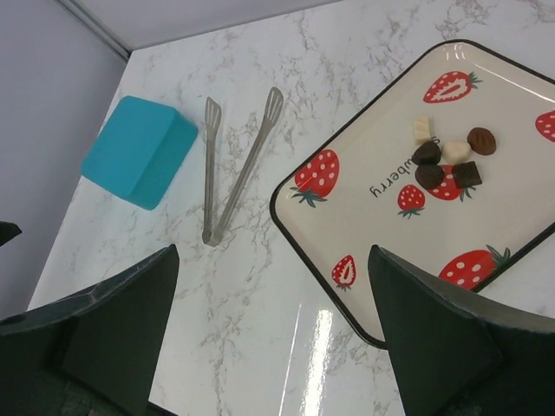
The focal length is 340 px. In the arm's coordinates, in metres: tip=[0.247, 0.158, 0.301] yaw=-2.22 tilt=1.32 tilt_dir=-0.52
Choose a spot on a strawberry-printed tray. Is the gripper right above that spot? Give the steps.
Strawberry-printed tray: at (353, 197)
Going straight down, the gripper lands at: (386, 319)
Error right in the image ~ -0.022 m
Error up in the image ~ 0.156 m
Image right, in the arm's axes = (cos(yaw), sin(yaw)) = (cos(-2.22), sin(-2.22)) = (-0.605, -0.797)
Image up, in the arm's axes = (-sin(yaw), cos(yaw)) = (0.797, -0.605)
Move = error right * image right + error up * image up = -0.022 * (-0.605, -0.797) + 0.156 * (0.797, -0.605) = (0.138, -0.077) m
Goal = tip + move = (0.247, 0.158) + (0.138, -0.077) = (0.385, 0.081) m
Length of the move = sqrt(0.138**2 + (-0.077)**2) = 0.158 m
Lined up (within 0.02 m)? 0.158 >= 0.02, so no
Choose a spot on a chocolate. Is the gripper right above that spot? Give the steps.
Chocolate: at (480, 139)
Going straight down, the gripper lands at: (386, 319)
Error right in the image ~ 0.136 m
Error up in the image ~ 0.191 m
Image right, in the arm's axes = (cos(yaw), sin(yaw)) = (cos(-2.22), sin(-2.22)) = (-0.605, -0.797)
Image up, in the arm's axes = (-sin(yaw), cos(yaw)) = (0.797, -0.605)
Move = error right * image right + error up * image up = 0.136 * (-0.605, -0.797) + 0.191 * (0.797, -0.605) = (0.070, -0.224) m
Goal = tip + move = (0.247, 0.158) + (0.070, -0.224) = (0.317, -0.066) m
Length of the move = sqrt(0.070**2 + (-0.224)**2) = 0.235 m
Lined up (within 0.02 m)? 0.235 >= 0.02, so no
